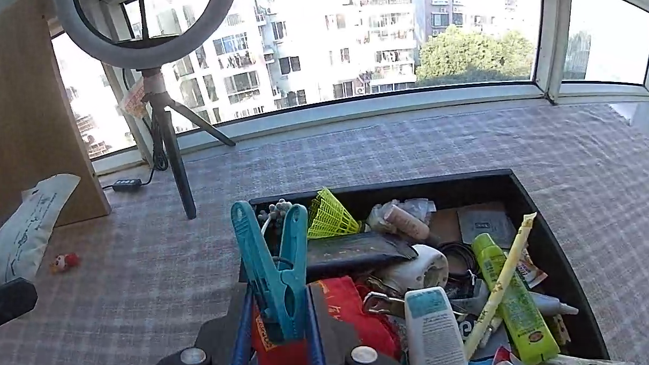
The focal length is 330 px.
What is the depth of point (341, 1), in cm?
47.1
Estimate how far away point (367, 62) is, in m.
0.553
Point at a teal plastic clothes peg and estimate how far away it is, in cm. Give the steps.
Position in the image: (275, 274)
Endpoints: (245, 272), (306, 272)
Size in the image = 306 − 245 = 61 px
Actual size ≈ 2.3 cm
Distance from the camera = focal length × actual size ÷ size in the image = 330 × 2.3 ÷ 61 = 12.4 cm
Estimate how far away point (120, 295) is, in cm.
37.8
